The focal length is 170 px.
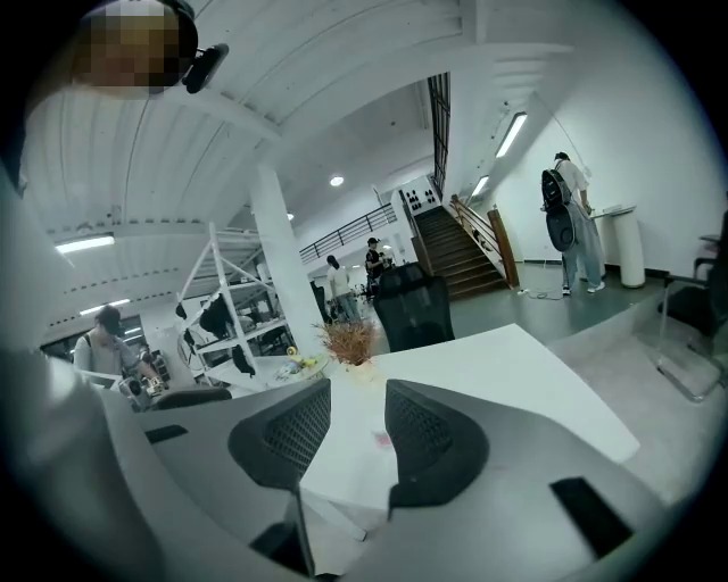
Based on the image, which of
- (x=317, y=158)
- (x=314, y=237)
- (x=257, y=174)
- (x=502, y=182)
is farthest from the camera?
(x=314, y=237)

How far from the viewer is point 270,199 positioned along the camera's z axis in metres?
1.354

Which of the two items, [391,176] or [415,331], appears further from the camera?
[391,176]

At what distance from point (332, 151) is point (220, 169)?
13.927 feet

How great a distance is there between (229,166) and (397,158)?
19.151 ft

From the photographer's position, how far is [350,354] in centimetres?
52.3

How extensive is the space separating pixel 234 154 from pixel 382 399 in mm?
2302

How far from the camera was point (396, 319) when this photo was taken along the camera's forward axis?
3.632 feet

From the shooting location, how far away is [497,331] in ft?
1.785

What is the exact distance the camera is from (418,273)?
1.036m

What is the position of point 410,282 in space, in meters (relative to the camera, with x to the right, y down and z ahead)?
(0.306, -0.074, 1.060)

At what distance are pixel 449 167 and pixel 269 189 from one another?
11.567 ft

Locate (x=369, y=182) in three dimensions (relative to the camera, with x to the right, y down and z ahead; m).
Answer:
(0.295, -4.431, 6.083)

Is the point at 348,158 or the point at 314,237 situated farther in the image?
the point at 314,237

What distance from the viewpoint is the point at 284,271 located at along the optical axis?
1355 mm

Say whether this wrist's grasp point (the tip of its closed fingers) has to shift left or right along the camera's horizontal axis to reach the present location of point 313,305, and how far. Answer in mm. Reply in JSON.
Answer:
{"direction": "left", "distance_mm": 433}

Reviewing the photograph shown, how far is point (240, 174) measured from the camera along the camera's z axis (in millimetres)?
1414

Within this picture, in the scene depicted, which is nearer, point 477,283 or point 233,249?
point 233,249

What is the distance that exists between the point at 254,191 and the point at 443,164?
432.0 centimetres

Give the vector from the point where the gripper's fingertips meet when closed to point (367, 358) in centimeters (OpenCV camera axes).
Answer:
(2.8, 16.6, 45.4)

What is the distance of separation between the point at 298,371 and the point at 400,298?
2.672ft

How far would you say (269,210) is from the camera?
132.8 centimetres

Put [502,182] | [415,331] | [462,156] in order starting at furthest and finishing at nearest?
[502,182] > [462,156] > [415,331]

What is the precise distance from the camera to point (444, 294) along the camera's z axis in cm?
98.7

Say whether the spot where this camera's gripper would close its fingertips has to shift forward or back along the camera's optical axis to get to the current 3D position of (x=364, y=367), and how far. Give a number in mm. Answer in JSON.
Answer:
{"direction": "forward", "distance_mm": 453}

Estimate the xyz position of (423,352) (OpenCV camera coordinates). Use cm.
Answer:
(24.6, 23.4, 63.8)

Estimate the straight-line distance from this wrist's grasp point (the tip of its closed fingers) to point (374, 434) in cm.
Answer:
38.0
